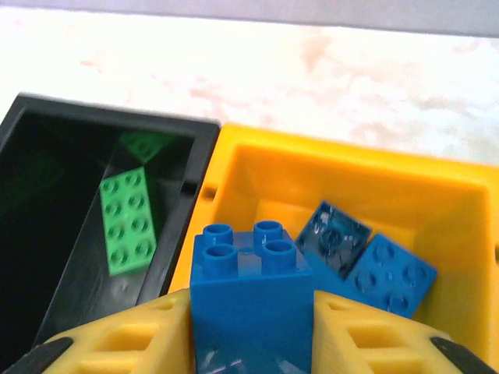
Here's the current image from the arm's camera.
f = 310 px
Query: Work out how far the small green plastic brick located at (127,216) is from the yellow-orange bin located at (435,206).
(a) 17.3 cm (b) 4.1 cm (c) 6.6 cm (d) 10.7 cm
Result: a
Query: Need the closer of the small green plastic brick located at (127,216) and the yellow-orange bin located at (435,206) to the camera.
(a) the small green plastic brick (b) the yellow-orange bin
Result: b
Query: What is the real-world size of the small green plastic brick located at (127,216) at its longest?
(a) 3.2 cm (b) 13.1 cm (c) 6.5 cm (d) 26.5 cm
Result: c
